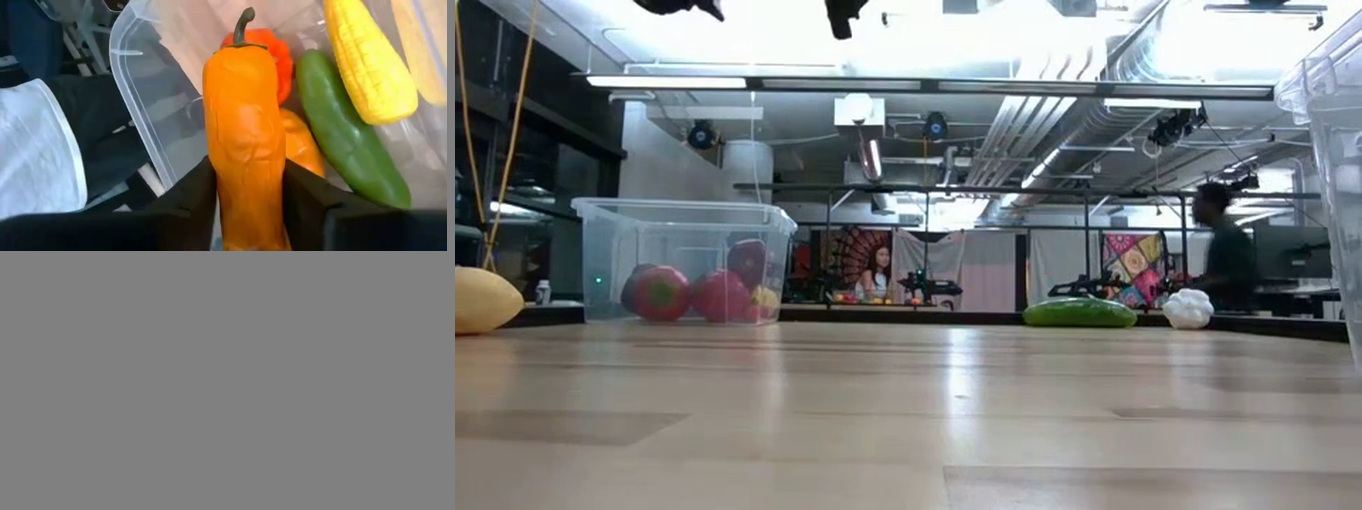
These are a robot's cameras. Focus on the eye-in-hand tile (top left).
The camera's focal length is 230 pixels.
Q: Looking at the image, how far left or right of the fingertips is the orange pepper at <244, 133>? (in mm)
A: left 4 mm
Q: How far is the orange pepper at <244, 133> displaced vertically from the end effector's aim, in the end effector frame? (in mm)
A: up 25 mm
